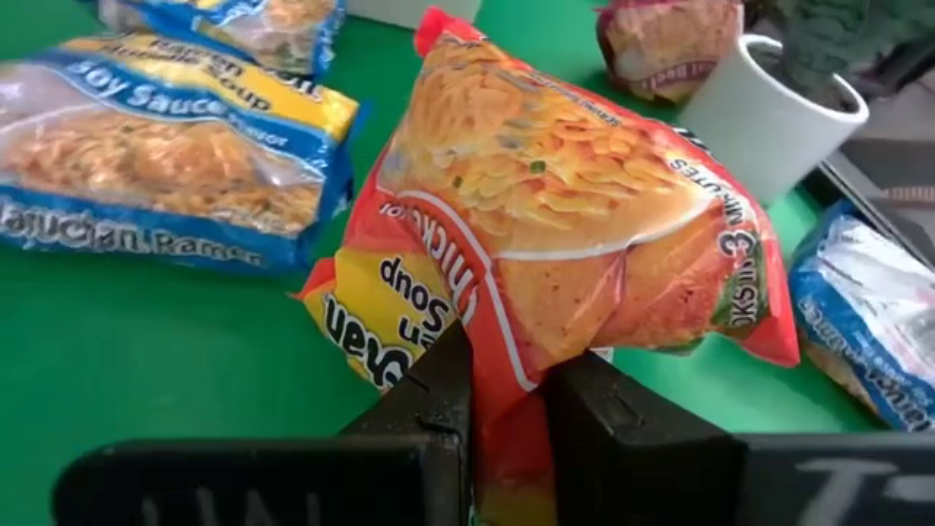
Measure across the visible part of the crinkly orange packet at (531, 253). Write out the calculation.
Physical size: about 9.2 cm
Opposite edges: (374, 385), (678, 131)
Apparent size = sqrt((678 - 374)^2 + (385 - 131)^2) = 396 px
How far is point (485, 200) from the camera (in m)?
0.09
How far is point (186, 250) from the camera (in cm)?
17.5
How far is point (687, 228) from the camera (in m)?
0.08
